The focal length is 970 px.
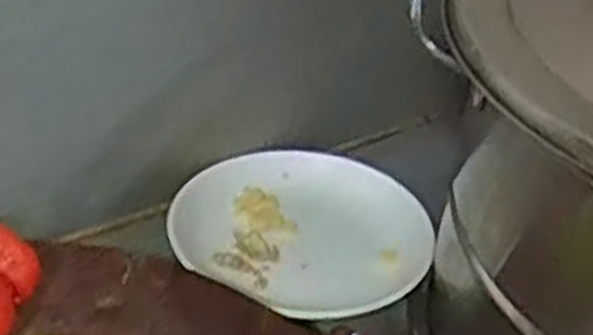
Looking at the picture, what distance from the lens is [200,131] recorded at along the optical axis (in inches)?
26.06

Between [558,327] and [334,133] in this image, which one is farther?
[334,133]

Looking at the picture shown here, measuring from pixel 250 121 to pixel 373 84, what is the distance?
88 mm

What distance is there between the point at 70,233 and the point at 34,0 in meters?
0.153

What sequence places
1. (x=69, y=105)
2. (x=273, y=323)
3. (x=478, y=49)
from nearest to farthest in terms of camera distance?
(x=478, y=49)
(x=273, y=323)
(x=69, y=105)

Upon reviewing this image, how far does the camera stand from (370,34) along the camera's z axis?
646 mm

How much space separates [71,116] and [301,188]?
0.535ft

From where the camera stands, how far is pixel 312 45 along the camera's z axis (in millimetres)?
650

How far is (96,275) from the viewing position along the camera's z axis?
1.828ft

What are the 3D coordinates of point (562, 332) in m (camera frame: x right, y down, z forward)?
(0.132, 0.082, 0.482)

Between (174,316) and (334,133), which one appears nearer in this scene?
(174,316)

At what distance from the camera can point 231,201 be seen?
2.162 feet

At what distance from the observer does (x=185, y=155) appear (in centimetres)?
66.5

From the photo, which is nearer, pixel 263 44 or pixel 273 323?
pixel 273 323

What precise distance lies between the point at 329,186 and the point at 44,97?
0.655ft

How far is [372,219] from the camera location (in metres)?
0.653

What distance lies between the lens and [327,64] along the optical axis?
657 mm

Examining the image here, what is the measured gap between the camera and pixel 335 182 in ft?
2.206

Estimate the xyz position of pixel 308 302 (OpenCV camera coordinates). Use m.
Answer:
(0.007, 0.083, 0.595)

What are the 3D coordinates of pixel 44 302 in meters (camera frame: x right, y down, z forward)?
(-0.141, 0.076, 0.543)

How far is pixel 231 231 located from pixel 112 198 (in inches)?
3.34

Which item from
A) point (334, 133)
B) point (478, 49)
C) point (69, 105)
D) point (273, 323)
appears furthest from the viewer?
point (334, 133)

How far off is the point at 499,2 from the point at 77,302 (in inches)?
11.06
